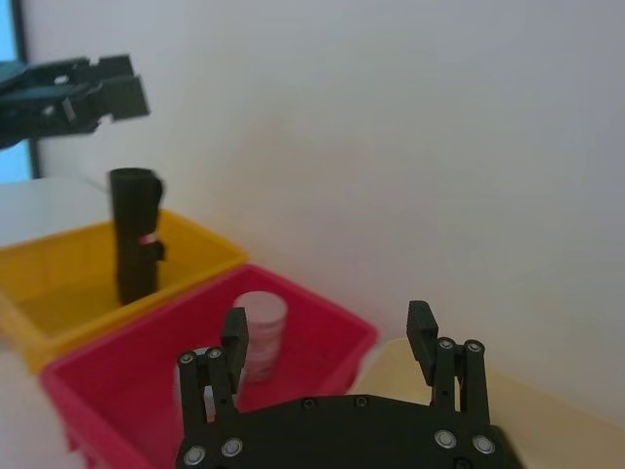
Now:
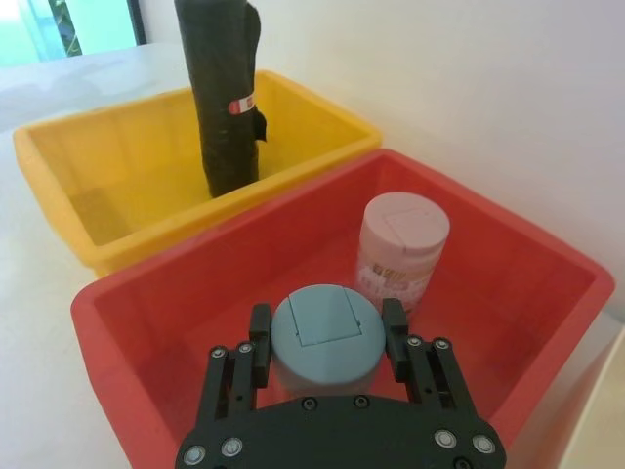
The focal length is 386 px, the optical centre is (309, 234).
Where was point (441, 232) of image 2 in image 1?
[282, 311]
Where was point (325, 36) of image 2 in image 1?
[206, 187]
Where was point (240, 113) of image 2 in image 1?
[147, 244]
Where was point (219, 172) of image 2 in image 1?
[128, 285]
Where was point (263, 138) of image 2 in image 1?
[162, 259]
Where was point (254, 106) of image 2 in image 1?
[157, 239]
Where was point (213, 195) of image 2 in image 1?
[121, 303]
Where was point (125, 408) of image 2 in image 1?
[91, 428]
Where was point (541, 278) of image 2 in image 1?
[343, 337]
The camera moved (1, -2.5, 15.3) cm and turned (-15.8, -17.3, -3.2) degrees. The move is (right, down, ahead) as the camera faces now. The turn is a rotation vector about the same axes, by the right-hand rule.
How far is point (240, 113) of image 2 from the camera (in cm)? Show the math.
In image 1: (147, 244)
Lens distortion: small
With the camera's turn undone = (147, 244) rotated by (15.8, 17.3, 3.2) degrees = (272, 132)
Shift in x = 272 - 240 = 32 px
Pixels from centre = 272 - 309 = -37 px
Depth = (focal length · move right - pixels from centre · move ahead) / shift = (386 · 1 - (-37) · 15.3) / 32 = (386 - (-566.1)) / 32 = 952.1 / 32 = 29.8 cm
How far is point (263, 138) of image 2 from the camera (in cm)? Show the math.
In image 1: (162, 259)
Lens distortion: small
With the camera's turn undone = (162, 259) rotated by (15.8, 17.3, 3.2) degrees = (286, 148)
Shift in x = 286 - 263 = 23 px
Pixels from centre = 286 - 309 = -23 px
Depth = (focal length · move right - pixels from centre · move ahead) / shift = (386 · 1 - (-23) · 15.3) / 23 = (386 - (-351.9)) / 23 = 737.9 / 23 = 32.1 cm
